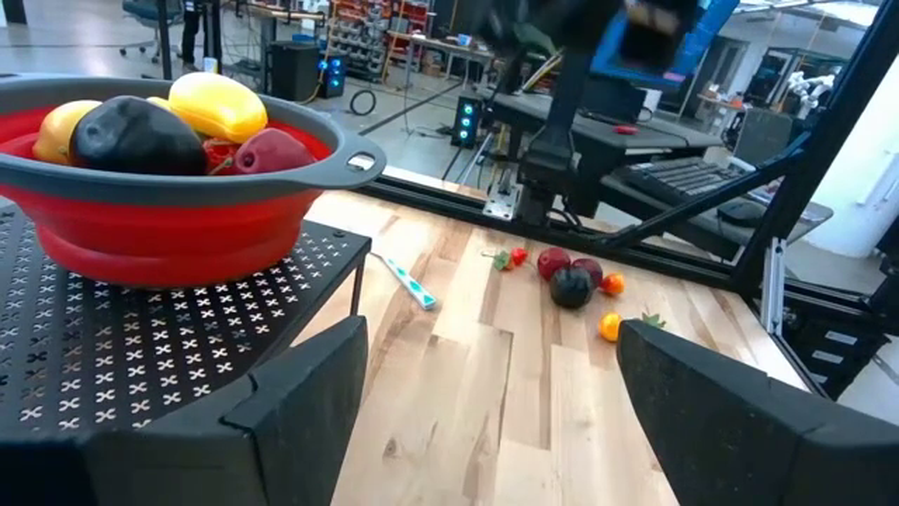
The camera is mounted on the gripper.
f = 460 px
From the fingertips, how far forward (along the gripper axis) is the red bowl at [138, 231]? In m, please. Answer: ~0.090 m
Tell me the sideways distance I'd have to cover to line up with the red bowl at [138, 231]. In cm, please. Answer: 14.7 cm left
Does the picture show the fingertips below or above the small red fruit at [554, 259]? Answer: below
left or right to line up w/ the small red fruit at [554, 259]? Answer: right
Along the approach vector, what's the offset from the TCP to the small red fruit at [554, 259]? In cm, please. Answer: ~40.9 cm
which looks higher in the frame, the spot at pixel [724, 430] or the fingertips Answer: the fingertips
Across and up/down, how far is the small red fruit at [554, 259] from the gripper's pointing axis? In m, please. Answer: 0.107 m right, 0.131 m down
